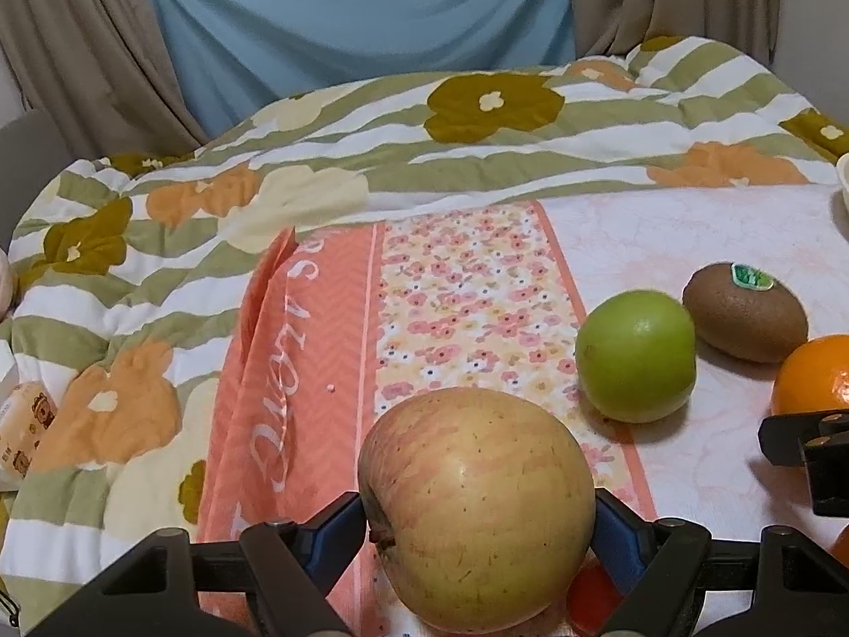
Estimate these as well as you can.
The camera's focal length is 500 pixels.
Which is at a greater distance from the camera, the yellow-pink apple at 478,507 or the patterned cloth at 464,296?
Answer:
patterned cloth
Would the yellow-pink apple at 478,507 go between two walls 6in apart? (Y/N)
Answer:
Y.
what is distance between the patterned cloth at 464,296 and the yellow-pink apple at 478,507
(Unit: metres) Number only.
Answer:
0.179
